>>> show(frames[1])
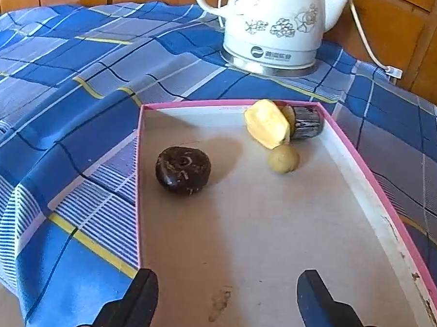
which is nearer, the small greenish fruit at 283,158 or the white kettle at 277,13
the small greenish fruit
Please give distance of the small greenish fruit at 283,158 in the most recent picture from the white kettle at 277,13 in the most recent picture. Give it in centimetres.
approximately 22.8 centimeters
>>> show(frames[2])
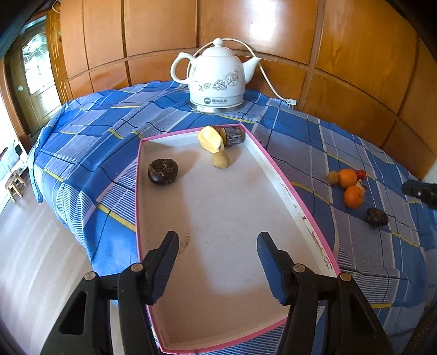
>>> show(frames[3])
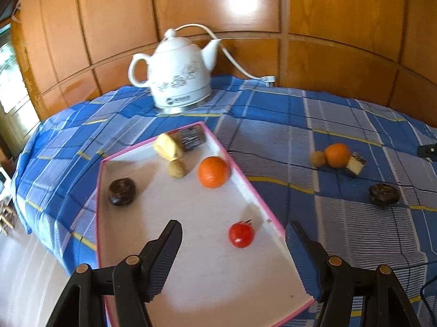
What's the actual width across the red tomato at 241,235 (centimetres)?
approximately 2.7 centimeters
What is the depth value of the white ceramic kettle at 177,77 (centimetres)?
approximately 34.7 centimeters
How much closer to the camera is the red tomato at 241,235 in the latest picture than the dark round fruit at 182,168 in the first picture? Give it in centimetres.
5.1 centimeters
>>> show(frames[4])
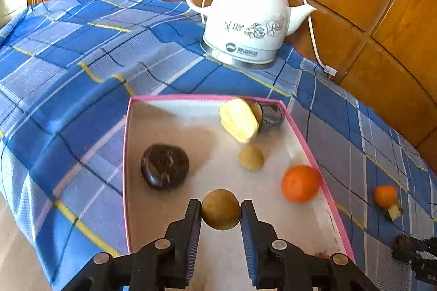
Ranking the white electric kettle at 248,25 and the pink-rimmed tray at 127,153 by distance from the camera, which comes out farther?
the white electric kettle
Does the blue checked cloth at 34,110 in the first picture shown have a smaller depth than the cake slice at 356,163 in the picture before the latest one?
no
